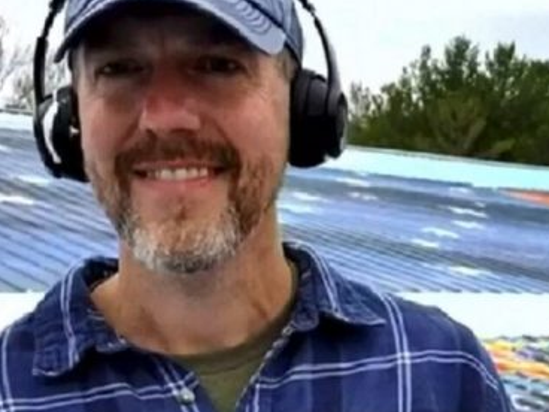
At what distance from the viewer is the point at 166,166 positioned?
1.37 metres

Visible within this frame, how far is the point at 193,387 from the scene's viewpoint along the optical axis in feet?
4.58

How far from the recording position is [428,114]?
3226 centimetres

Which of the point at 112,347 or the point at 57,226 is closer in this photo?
the point at 112,347

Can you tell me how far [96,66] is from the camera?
4.58 ft

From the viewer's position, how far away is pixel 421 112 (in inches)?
1285

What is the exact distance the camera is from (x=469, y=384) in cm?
153

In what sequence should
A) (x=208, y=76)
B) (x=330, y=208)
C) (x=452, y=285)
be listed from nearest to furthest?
(x=208, y=76) < (x=452, y=285) < (x=330, y=208)

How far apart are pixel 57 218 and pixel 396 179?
5810mm

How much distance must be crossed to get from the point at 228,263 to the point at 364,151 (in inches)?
598

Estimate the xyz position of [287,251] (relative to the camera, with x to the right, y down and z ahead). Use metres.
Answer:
(0.01, 0.05, 1.60)

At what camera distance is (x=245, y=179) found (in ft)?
4.57

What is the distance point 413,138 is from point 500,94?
7.93 ft

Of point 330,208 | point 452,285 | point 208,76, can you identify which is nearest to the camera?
point 208,76

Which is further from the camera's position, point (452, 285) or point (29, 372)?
point (452, 285)

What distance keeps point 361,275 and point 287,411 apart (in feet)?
19.8

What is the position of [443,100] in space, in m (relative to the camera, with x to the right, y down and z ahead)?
(3.83, -2.38, 32.41)

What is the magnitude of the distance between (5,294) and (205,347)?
4.64 m

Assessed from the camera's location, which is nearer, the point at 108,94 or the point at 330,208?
the point at 108,94

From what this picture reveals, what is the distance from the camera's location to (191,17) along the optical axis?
1371mm

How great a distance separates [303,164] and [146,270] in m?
0.26

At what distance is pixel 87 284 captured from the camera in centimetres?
154

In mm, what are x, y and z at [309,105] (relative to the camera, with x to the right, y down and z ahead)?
(38, -108, 1540)
